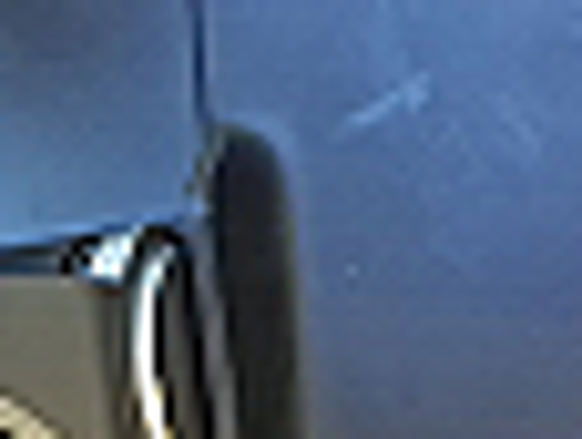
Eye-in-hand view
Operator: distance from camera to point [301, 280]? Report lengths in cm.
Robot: 40.0 cm
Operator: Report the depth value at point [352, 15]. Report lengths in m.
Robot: 0.422 m
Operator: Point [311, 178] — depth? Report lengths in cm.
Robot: 41.0 cm
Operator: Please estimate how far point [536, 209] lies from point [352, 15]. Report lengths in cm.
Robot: 12.0 cm
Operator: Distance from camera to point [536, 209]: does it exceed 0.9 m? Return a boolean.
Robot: false
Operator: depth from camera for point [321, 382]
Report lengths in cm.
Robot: 38.8 cm
